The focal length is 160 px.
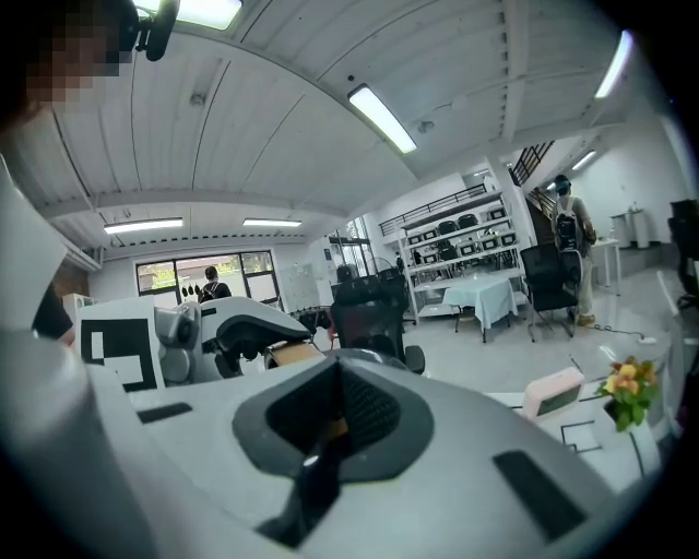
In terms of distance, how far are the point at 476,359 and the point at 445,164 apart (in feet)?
10.673

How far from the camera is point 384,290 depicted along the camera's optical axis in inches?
40.15

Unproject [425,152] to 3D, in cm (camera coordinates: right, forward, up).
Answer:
(140.8, 215.5, 209.8)

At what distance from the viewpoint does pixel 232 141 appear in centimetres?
127.5

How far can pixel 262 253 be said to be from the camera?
4426 millimetres

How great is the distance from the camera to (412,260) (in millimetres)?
3026

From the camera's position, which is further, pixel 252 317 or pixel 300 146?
pixel 300 146

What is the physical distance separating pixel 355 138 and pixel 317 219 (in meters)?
2.535

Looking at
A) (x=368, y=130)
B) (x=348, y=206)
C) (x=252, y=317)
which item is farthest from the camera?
(x=348, y=206)

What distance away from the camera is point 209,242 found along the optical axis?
3.288 metres

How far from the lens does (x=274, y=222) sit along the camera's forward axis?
286.6 cm

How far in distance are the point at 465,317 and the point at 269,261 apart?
15.830 ft

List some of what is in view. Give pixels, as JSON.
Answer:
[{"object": "handle", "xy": [292, 355]}]

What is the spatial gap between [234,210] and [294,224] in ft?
3.824

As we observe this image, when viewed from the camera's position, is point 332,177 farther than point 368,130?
Yes

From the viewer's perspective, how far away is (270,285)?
178.26 inches

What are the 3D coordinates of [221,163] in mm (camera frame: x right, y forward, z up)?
(-1449, 1504, 1415)

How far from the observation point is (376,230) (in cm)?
558.0
